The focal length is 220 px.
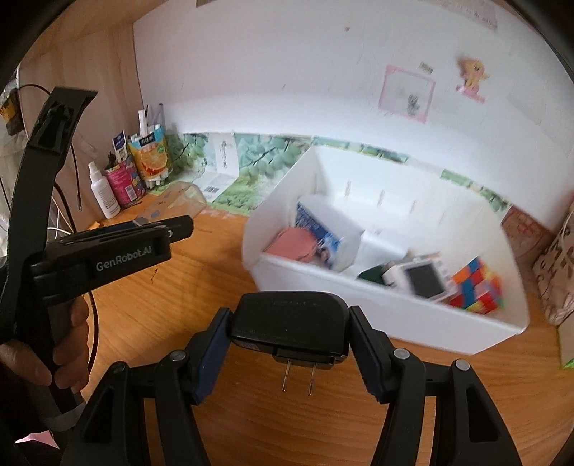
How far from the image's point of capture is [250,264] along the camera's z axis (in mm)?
198

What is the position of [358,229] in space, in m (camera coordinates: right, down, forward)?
(0.076, -0.027, 0.240)

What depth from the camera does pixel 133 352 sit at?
0.194m

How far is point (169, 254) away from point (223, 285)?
0.155m

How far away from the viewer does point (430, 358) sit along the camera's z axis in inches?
7.53

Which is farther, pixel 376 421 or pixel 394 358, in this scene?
pixel 376 421

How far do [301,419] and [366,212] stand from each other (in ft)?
1.030

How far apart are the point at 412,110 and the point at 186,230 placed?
32.2cm

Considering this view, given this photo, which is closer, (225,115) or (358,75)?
(358,75)

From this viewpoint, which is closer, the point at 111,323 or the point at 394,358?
the point at 394,358

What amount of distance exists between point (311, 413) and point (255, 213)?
0.200m

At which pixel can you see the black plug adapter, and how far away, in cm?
(291, 324), 9.8 cm

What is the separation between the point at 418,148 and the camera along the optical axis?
267 mm

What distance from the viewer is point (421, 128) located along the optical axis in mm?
243

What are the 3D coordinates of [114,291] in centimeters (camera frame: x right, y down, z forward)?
(-26.1, 5.6, 24.9)

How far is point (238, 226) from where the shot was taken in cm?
33.3

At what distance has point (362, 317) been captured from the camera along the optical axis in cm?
9.8

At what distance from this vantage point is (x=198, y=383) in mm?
60
